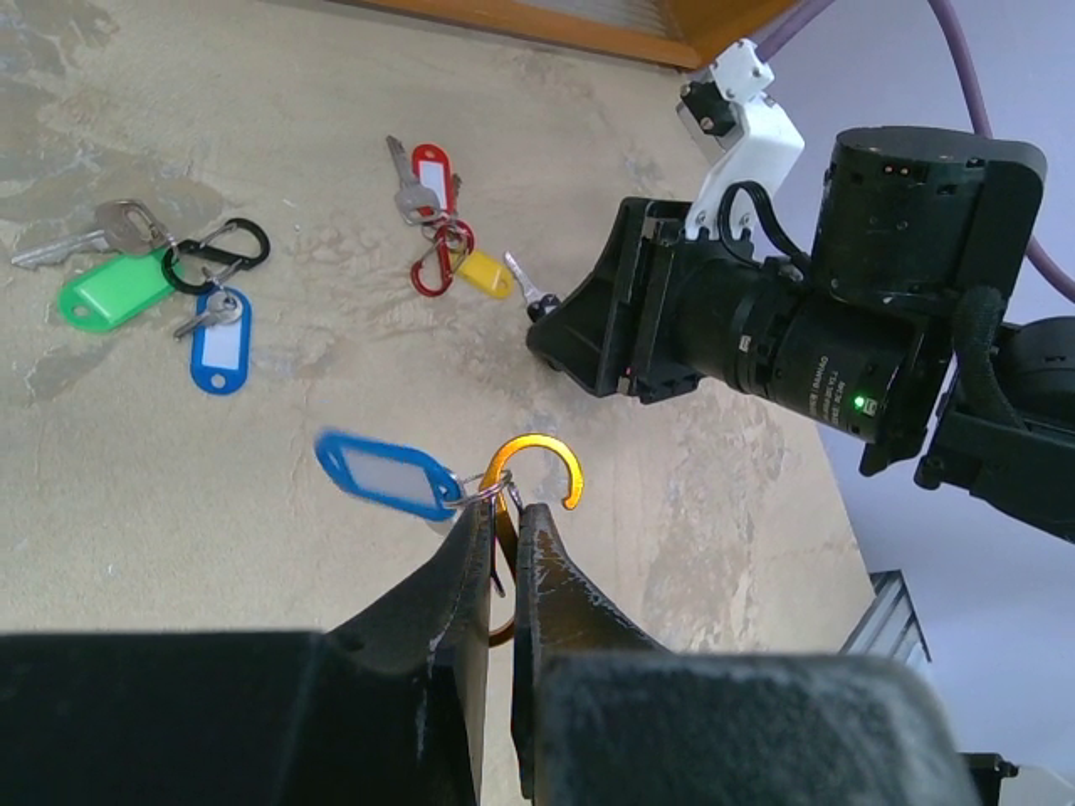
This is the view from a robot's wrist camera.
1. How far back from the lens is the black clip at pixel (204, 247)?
It's roughly 27.9 centimeters from the lens.
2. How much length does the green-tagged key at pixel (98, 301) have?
Roughly 3.9 centimeters at its longest.
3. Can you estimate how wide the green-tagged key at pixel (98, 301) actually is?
It measures about 2.3 centimeters.
